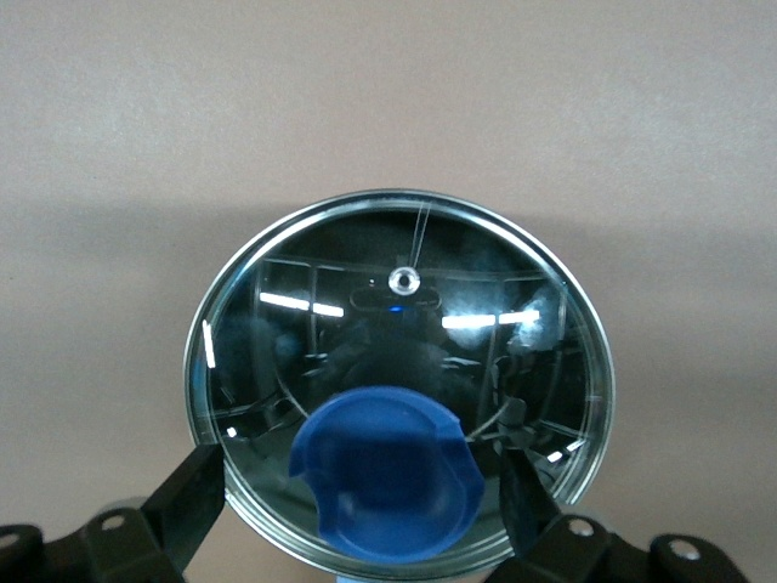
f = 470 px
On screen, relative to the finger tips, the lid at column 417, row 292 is higher.
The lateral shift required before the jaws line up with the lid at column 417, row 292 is 2.0 cm right.
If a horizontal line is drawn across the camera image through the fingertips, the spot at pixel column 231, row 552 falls below it.
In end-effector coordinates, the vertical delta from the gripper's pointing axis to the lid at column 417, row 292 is 6.2 cm up.
